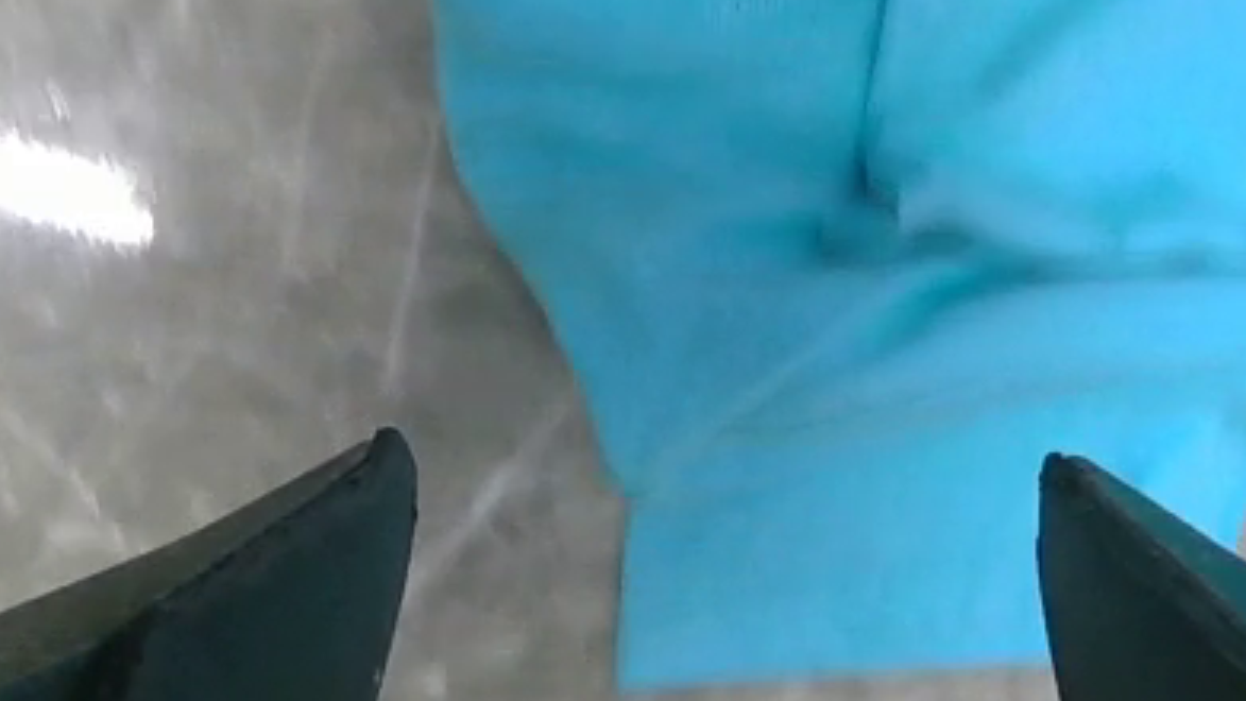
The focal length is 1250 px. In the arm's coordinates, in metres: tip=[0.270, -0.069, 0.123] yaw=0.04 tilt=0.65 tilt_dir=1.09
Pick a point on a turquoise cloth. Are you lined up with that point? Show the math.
Turquoise cloth: pixel (1177, 17)
Going straight down, the gripper lands at: (549, 247)
Gap right in the picture ≈ 0.136 m
Gap up in the picture ≈ 0.043 m
Picture right, in the arm's axes = (cos(yaw), sin(yaw)) = (cos(0.04), sin(0.04)) = (0.999, 0.040)
Picture up, in the arm's axes = (-sin(yaw), cos(yaw)) = (-0.040, 0.999)
Move = gap right · picture right + gap up · picture up = 0.136 · (0.999, 0.040) + 0.043 · (-0.040, 0.999) = (0.134, 0.048) m
Target = tip + move = (0.270, -0.069) + (0.134, 0.048) = (0.404, -0.021) m
Length of the move = √(0.134² + 0.048²) = 0.142 m
Lined up (within 0.02 m)? 0.142 ≥ 0.02, so no
